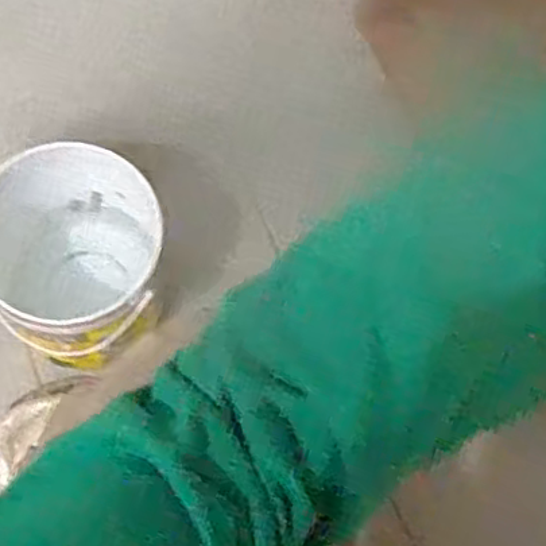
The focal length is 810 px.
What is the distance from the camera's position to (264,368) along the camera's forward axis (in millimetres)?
283

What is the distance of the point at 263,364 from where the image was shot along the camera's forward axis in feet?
0.930

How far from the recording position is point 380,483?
295 millimetres

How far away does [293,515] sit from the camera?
28.2cm

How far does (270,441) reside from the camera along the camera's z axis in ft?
0.910

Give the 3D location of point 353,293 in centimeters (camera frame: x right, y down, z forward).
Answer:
(2.7, 0.7, 28.5)

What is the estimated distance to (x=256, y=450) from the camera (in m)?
0.276

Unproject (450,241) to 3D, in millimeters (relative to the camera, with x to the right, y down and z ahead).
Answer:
(57, -10, 276)

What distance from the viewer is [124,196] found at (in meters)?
0.810

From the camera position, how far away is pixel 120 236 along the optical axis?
0.841 m

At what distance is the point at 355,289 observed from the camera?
28.5 centimetres
